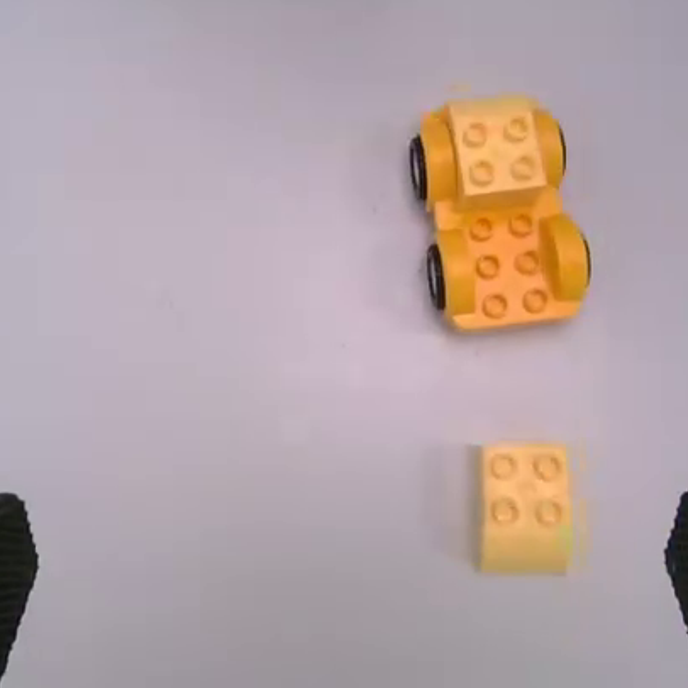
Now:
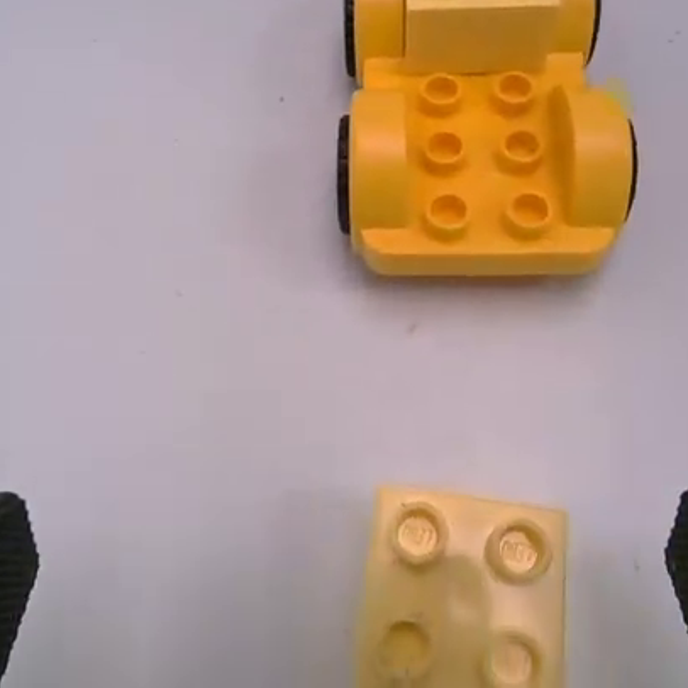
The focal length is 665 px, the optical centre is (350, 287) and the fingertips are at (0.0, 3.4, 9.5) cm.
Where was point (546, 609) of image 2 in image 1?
[562, 488]
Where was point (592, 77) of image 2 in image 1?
[562, 195]
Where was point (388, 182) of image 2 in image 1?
[464, 288]
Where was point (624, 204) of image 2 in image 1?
[584, 287]
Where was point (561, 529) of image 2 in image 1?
[566, 455]
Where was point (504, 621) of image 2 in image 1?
[545, 496]
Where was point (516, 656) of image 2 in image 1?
[551, 509]
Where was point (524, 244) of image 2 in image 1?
[535, 314]
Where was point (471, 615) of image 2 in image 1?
[531, 496]
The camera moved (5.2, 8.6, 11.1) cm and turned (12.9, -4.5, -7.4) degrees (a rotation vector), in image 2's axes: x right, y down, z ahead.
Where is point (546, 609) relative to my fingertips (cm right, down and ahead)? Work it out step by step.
Same point in image 1: (562, 488)
Lens distortion: small
With the camera's turn undone = (562, 488) rotated by (-12.9, 4.5, 7.4) degrees = (606, 710)
Parallax in y = 710 − 609 = 101 px
Pixels from centre = 710 − 287 = 423 px
Depth = (focal length × move down − pixels from centre × move ahead) / parallax = (665 × 8.6 − 423 × 11.1) / 101 = (5719 − 4695.3) / 101 = 1023.7 / 101 = 10.1 cm
Right of the camera = (x − centre x) × depth / focal length = (546 − 350) × 10.1 / 665 = 3.0 cm
Down from the camera = (y − centre y) × depth / focal length = (609 − 287) × 10.1 / 665 = 4.9 cm
Offset = (right, down, depth) − fingertips = (3.0, 4.9, 10.1) − (0.0, 3.4, 9.5) = (3.0, 1.5, 0.6) cm
Between the fingers? maybe
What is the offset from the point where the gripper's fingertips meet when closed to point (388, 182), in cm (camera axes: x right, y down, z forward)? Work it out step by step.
Same point in image 1: (464, 288)
Lens distortion: small
With the camera's turn undone = (464, 288) rotated by (-12.9, 4.5, 7.4) degrees = (512, 460)
Parallax in y = 460 − 182 = 278 px
Pixels from centre = 460 − 287 = 173 px
Depth = (focal length × move down − pixels from centre × move ahead) / parallax = (665 × 8.6 − 173 × 11.1) / 278 = (5719 − 1920.3) / 278 = 3798.7 / 278 = 13.7 cm
Right of the camera = (x − centre x) × depth / focal length = (388 − 350) × 13.7 / 665 = 0.8 cm
Down from the camera = (y − centre y) × depth / focal length = (182 − 287) × 13.7 / 665 = -2.2 cm
Offset = (right, down, depth) − fingertips = (0.8, -2.2, 13.7) − (0.0, 3.4, 9.5) = (0.8, -5.6, 4.2) cm
Between the fingers? no
